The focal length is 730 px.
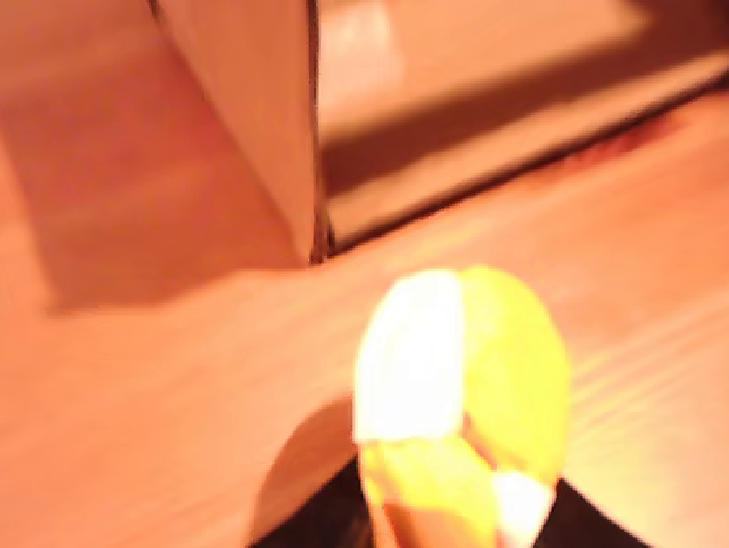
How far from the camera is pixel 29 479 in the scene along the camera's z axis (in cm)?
16.3

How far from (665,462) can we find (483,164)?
0.294 feet

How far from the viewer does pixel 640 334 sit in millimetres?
184

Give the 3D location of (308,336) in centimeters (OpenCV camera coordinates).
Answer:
(-1.4, 1.5, 18.1)

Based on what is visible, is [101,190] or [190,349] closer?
[190,349]

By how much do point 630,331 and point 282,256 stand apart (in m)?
0.092

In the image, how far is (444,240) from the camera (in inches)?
7.70

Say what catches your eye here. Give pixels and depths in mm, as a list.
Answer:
- orange-and-yellow stitched footbag (459, 430): 91 mm

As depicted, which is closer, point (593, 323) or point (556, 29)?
point (593, 323)

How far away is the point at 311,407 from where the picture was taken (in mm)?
172

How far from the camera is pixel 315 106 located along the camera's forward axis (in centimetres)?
14.0

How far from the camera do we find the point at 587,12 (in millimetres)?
208

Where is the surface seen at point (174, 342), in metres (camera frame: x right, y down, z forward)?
(-0.046, 0.017, 0.179)

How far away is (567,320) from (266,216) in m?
0.084

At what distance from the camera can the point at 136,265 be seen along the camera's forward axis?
18.9cm

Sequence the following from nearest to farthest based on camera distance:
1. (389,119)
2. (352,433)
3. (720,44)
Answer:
1. (352,433)
2. (389,119)
3. (720,44)

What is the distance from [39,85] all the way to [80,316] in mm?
76

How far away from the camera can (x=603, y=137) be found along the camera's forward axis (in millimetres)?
215
